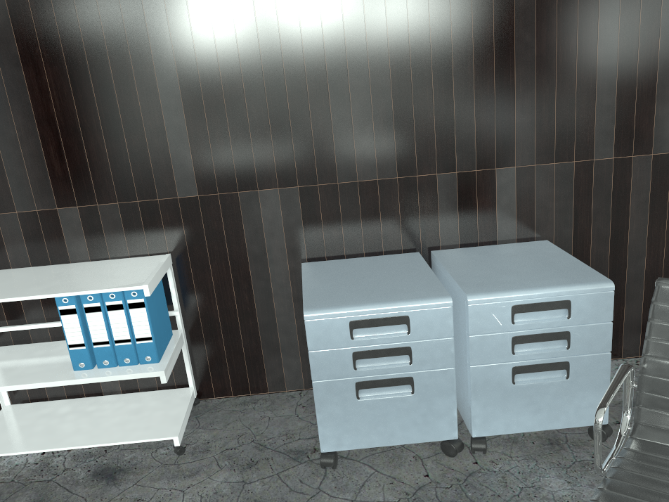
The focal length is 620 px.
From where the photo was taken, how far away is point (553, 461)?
209cm

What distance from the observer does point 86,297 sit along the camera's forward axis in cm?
213

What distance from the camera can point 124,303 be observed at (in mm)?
2148

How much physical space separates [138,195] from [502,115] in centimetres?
141

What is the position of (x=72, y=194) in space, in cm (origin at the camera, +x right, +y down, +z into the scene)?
(-99, -21, 235)

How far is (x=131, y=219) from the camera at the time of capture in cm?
239

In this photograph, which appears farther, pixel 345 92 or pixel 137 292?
pixel 345 92

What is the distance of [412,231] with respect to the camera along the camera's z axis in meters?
2.47

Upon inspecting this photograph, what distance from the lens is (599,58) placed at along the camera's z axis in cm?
233

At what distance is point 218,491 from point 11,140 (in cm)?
147

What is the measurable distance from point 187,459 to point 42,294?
0.78 metres

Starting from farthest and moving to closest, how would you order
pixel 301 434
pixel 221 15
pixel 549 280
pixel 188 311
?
pixel 188 311, pixel 301 434, pixel 221 15, pixel 549 280

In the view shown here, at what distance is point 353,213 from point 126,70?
986 mm

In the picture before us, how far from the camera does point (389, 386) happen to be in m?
2.04

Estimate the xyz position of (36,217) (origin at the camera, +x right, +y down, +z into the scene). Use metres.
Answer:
(-1.14, -0.13, 2.37)

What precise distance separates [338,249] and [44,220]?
1135 mm

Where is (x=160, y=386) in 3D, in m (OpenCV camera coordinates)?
(-0.74, 0.57, 2.64)

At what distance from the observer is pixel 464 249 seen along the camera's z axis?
2.46 meters

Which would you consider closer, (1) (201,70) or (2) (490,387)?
(2) (490,387)

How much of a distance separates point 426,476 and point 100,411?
1.31 m

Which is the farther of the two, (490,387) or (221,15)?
(221,15)

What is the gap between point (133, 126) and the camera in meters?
2.29

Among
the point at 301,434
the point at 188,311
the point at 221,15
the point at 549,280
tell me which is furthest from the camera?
the point at 188,311
